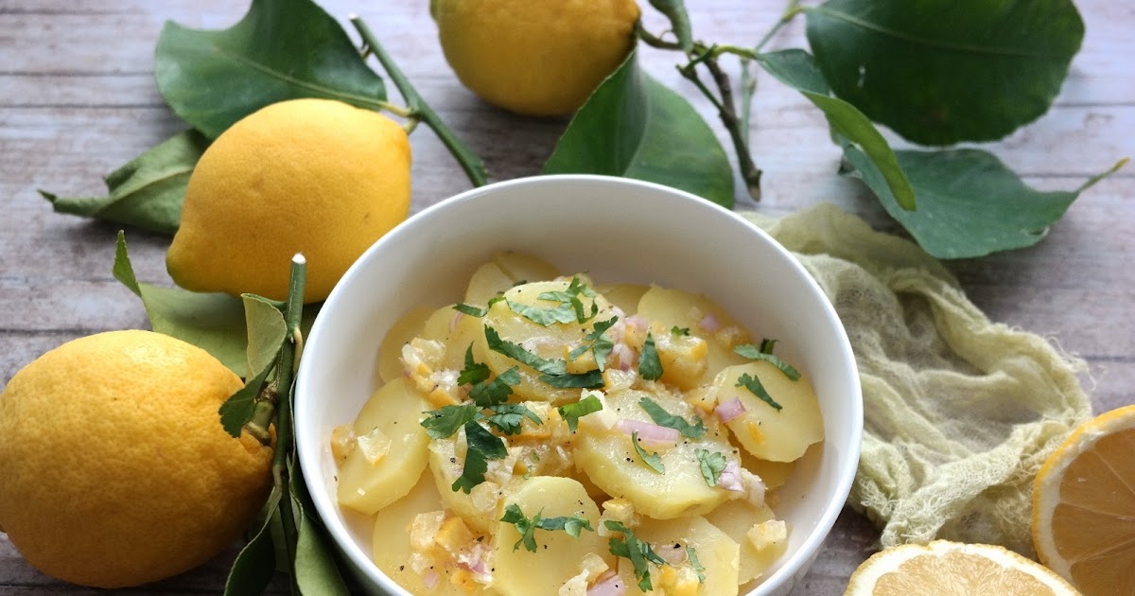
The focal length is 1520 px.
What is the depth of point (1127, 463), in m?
0.45
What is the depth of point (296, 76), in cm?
54.2
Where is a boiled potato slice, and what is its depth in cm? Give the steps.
Pixel: (639, 476)
Edges: (579, 427), (736, 496)
Size in pixels = sqrt((736 - 579)^2 + (496 - 427)^2) = 171 px
Actual size: about 4.7 cm
Distance from the camera = focal length * actual size / size in pixels = 1520 * 4.7 / 171 = 41.8 cm
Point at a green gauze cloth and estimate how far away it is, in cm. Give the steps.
Pixel: (936, 388)
Edges: (828, 204), (1032, 555)
Size in pixels = sqrt((1032 - 828)^2 + (555 - 204)^2) = 406 px
Actual size: about 13.5 cm
Distance from the camera = focal length * actual size / size in pixels = 1520 * 13.5 / 406 = 50.5 cm
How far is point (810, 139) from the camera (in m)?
0.58
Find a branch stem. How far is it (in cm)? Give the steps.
Pixel: (422, 108)
Edges: (350, 17), (486, 183)
Size in pixels = sqrt((486 - 350)^2 + (183 - 17)^2) = 215 px
Actual size: about 7.7 cm
Distance from the camera = focal length * actual size / size in pixels = 1520 * 7.7 / 215 = 54.4 cm
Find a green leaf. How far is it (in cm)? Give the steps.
Pixel: (969, 201)
Edges: (847, 171), (1061, 215)
Size in pixels = sqrt((1061 - 847)^2 + (215 - 171)^2) = 218 px
Actual size: about 7.7 cm
Distance from the camera = focal length * actual size / size in pixels = 1520 * 7.7 / 218 = 53.7 cm
